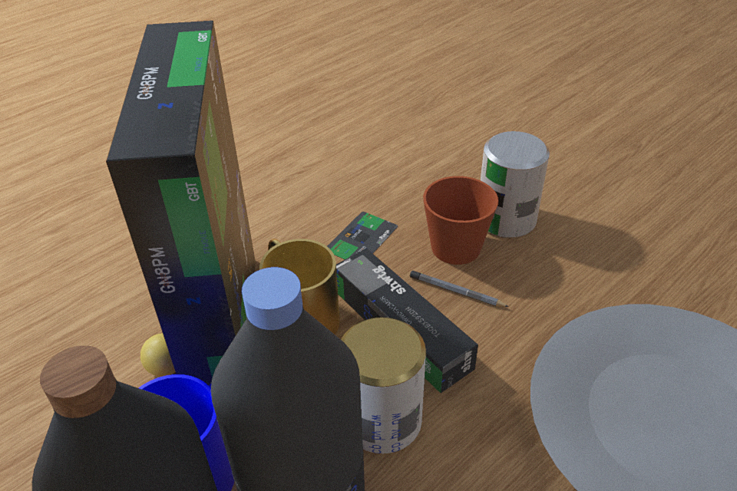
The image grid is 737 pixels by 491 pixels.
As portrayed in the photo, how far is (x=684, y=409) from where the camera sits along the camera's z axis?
0.661m

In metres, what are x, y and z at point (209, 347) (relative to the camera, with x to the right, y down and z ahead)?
(-0.138, 0.088, 0.607)

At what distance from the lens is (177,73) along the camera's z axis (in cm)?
55.6

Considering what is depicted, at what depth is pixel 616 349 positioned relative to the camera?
712 mm

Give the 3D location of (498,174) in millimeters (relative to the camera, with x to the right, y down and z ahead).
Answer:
(147, -80, 790)

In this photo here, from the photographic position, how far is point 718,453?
2.055 feet

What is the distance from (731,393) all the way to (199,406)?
500mm

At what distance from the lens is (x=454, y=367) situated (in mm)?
671

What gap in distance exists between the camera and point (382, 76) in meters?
1.147

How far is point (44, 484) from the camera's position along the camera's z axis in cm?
34.8

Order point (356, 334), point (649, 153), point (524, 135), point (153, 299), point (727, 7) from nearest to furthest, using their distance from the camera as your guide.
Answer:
point (153, 299) → point (356, 334) → point (524, 135) → point (649, 153) → point (727, 7)

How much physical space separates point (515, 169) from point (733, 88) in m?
0.548

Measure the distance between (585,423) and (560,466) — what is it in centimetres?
6.4

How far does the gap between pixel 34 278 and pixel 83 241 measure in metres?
0.074

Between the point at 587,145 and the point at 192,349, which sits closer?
the point at 192,349

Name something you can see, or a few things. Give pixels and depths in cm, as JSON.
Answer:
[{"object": "bottle", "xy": [288, 396], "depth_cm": 37.5}, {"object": "card", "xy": [361, 235], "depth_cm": 85.6}]

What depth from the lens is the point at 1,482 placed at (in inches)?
24.50

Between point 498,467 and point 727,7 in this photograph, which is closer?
point 498,467
